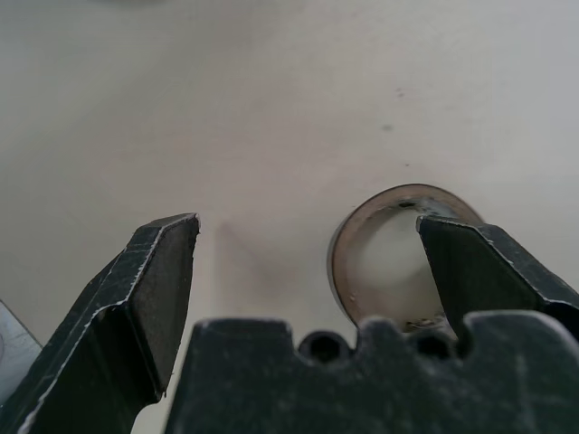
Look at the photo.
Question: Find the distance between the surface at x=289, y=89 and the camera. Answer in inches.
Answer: ~4.7in

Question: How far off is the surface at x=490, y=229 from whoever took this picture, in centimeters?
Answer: ~7.7cm

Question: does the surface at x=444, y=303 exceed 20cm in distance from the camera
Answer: No

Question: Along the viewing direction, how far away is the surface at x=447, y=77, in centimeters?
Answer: ~12.0cm

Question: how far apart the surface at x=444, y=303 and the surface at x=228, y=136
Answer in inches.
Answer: ~3.2in

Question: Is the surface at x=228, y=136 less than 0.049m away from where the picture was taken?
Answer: No

